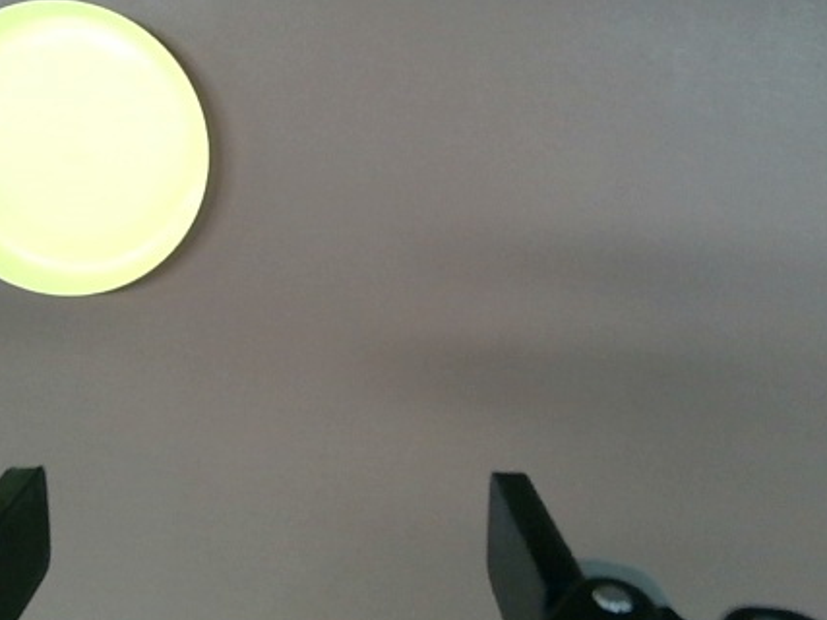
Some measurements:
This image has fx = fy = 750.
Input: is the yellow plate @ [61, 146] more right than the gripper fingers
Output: No.
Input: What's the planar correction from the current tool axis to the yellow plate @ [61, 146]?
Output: Shift 156 millimeters to the left and 69 millimeters up.
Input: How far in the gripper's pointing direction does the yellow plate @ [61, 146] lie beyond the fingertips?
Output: 326 millimeters from the fingertips.
